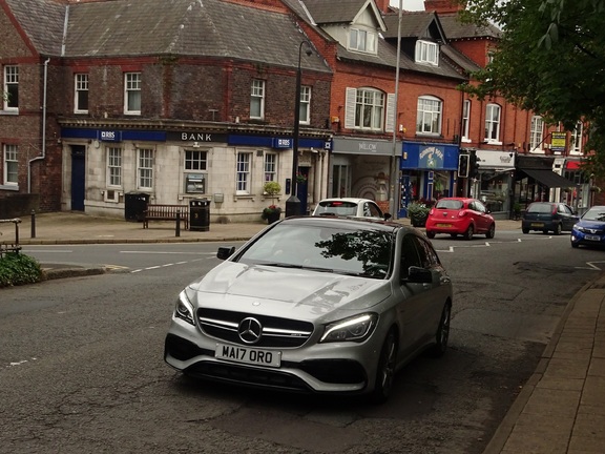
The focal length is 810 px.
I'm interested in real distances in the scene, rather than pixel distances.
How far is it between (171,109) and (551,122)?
1998cm

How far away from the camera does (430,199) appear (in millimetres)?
46081

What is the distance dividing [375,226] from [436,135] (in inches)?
1515

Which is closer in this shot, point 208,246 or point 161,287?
point 161,287

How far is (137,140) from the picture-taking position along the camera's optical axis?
113 feet

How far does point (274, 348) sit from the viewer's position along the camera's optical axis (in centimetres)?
673

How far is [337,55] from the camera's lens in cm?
3945

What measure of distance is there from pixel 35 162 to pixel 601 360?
3142 cm

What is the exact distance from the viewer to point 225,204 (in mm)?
34492

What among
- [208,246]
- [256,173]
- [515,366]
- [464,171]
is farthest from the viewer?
[464,171]

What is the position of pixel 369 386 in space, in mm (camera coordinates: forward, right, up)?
(6941, 569, -1357)

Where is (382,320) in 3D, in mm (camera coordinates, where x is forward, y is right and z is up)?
(7134, 704, -815)

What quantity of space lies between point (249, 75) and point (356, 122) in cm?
816

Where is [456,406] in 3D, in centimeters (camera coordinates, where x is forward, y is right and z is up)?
(762, 144, -168)

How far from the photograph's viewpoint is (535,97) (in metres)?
21.6

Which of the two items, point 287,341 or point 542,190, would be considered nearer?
point 287,341

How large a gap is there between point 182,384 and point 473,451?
272 cm

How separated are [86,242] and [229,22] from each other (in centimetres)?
1448

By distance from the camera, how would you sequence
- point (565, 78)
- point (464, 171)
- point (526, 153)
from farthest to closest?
point (526, 153)
point (464, 171)
point (565, 78)

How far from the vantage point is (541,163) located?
55.6 metres

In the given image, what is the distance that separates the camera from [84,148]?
3669 centimetres

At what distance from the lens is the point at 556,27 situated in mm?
6209
